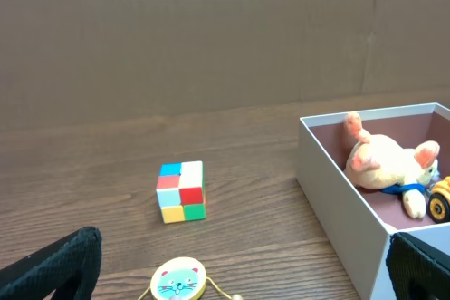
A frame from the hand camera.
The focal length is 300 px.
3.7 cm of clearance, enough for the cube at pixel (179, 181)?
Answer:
No.
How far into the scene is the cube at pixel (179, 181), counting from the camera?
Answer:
324 mm.
